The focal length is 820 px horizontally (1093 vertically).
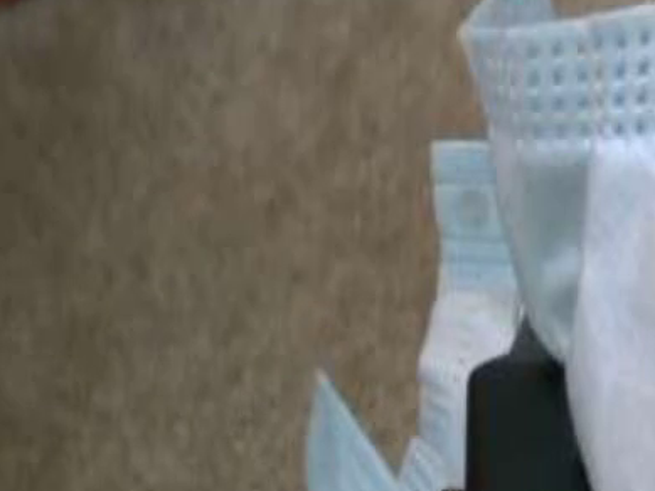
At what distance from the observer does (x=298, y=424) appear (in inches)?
8.64

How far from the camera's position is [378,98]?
268mm

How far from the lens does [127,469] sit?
23.5 cm

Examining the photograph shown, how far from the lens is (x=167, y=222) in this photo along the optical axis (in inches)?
10.93

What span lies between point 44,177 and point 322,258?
0.389 feet

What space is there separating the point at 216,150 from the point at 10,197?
79 mm

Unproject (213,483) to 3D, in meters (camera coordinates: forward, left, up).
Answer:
(0.222, 0.029, -0.046)

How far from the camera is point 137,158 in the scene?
300 millimetres

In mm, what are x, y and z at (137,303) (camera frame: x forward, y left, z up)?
(265, 56, -13)

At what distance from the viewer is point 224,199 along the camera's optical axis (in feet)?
0.895

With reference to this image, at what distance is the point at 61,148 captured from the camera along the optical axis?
0.318 metres

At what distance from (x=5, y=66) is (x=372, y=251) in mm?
188

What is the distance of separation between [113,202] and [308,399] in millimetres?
103

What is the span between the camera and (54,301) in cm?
28.0

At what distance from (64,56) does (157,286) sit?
4.44 inches

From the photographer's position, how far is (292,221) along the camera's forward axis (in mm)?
257

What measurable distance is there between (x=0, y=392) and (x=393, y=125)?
5.19 inches

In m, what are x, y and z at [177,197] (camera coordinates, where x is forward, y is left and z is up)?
(0.282, 0.046, 0.011)
